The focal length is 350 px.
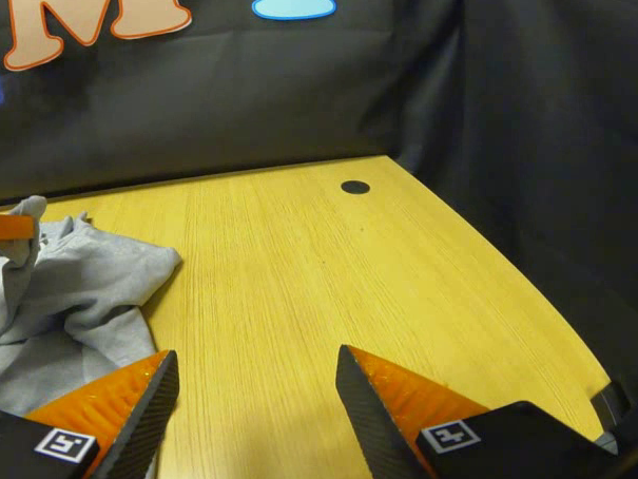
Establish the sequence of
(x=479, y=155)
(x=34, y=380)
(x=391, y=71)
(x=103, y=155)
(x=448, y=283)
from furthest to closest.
(x=479, y=155) > (x=391, y=71) > (x=103, y=155) > (x=448, y=283) > (x=34, y=380)

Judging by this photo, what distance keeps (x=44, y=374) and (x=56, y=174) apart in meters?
0.525

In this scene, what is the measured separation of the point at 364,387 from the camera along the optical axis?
0.123 m

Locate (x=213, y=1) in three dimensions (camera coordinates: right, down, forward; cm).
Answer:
(-16.8, -49.3, 45.2)

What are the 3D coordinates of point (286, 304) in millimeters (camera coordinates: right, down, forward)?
(-36, 86, 389)

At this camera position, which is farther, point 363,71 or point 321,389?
point 363,71

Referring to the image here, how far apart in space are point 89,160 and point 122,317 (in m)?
0.456

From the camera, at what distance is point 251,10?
1.597 feet

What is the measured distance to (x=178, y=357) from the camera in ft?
1.025

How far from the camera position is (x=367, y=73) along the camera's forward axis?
2.076ft

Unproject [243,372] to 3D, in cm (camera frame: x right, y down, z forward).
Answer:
(-6.8, 15.1, 30.5)

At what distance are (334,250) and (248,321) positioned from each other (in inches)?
6.84

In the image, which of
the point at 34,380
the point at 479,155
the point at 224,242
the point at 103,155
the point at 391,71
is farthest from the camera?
the point at 479,155

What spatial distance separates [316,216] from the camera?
0.556 metres

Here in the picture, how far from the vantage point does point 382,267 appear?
1.471 ft

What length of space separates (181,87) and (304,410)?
61.8cm

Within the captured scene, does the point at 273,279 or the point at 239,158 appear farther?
the point at 239,158

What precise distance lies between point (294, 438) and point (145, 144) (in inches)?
24.61

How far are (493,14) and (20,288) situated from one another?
3.363 feet

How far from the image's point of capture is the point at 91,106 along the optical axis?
1.610ft

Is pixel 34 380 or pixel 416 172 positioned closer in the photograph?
pixel 34 380

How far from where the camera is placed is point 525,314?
14.24 inches

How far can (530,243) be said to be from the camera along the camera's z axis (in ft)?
2.373
